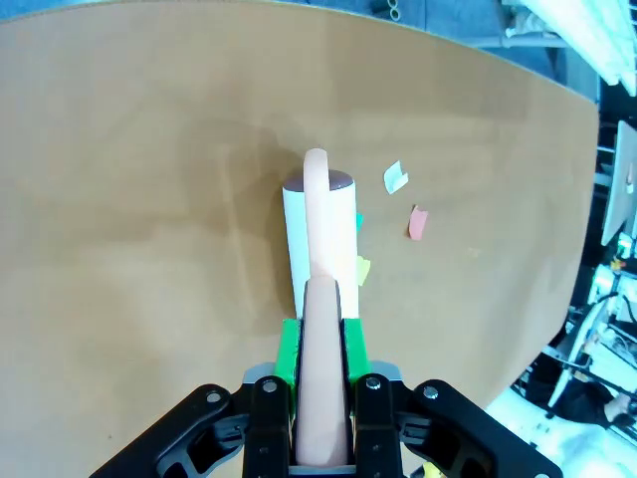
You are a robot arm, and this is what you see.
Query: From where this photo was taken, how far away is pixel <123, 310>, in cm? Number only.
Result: 18.2
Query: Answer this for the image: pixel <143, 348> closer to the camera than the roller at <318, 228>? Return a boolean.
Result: False
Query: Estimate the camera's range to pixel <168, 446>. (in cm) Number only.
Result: 7.6
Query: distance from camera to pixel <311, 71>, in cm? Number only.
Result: 21.0
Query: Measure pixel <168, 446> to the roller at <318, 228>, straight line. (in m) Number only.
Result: 0.108
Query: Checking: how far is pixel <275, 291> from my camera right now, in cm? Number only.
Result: 24.0
